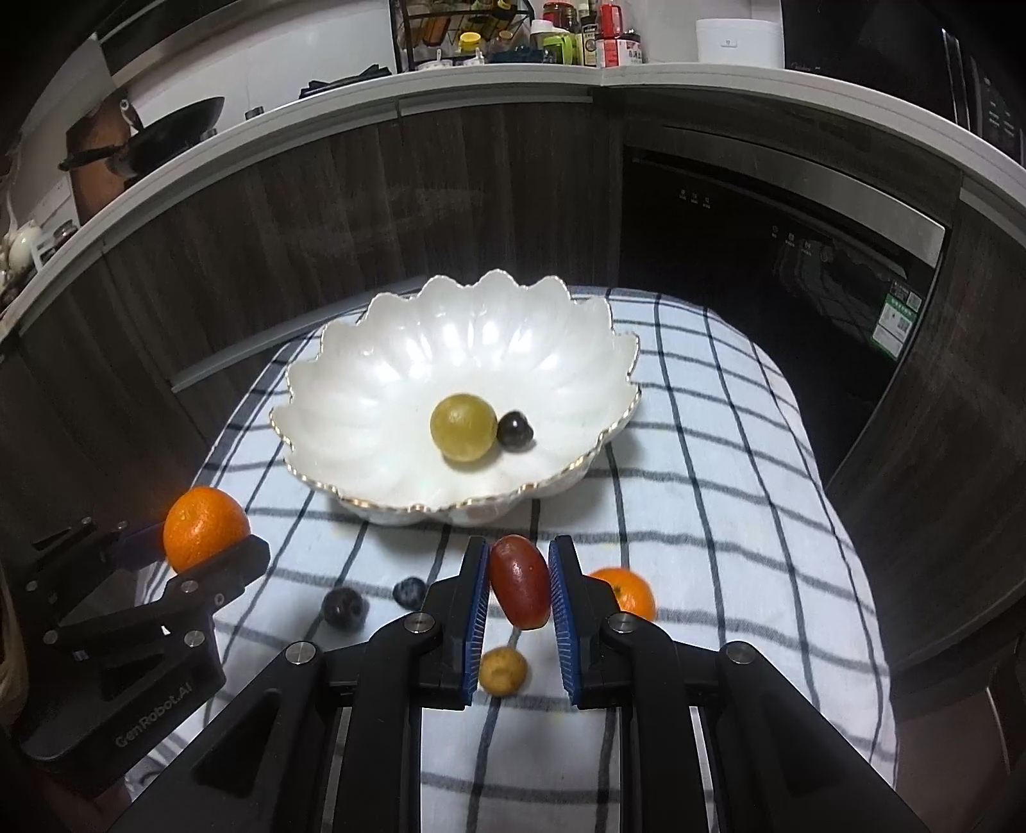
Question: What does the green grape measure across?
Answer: The green grape is approximately 0.046 meters in width.

